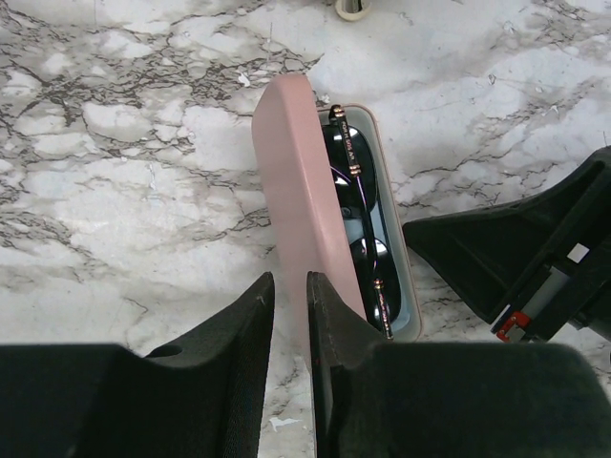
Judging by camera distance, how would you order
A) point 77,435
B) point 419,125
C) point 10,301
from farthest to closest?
point 419,125
point 10,301
point 77,435

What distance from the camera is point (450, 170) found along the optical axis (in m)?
0.270

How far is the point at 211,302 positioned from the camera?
235 millimetres

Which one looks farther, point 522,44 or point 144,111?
point 522,44

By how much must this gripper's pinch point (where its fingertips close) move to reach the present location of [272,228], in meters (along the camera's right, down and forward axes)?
(-0.016, -0.022, 0.095)

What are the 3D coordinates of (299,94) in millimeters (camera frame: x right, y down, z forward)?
(-4, -60, 161)

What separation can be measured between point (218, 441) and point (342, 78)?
0.799ft

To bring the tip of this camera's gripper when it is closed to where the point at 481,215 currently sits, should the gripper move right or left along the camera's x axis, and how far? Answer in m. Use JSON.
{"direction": "right", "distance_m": 0.102}

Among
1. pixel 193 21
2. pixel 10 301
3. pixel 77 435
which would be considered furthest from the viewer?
pixel 193 21

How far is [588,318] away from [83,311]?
0.878 ft

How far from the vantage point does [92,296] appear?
0.222m

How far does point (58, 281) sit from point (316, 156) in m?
0.172

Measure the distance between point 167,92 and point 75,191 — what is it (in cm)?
8.3

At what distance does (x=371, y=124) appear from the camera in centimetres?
25.6

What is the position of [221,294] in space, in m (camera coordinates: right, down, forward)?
(-0.055, 0.038, 0.236)

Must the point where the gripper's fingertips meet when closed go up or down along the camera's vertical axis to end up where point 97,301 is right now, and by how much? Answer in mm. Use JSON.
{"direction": "down", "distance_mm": 22}

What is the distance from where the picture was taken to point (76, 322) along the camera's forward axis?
0.220m

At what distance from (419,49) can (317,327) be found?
250 mm

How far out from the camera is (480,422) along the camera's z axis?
29 mm

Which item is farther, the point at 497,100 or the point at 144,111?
the point at 497,100

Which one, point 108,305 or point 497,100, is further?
point 497,100

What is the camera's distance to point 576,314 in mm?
167

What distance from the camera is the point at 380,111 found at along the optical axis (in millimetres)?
262

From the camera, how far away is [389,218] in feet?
0.836

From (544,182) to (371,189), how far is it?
14.6 cm

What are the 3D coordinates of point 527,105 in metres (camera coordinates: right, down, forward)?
(0.168, -0.099, 0.285)

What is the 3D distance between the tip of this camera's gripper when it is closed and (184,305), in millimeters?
111
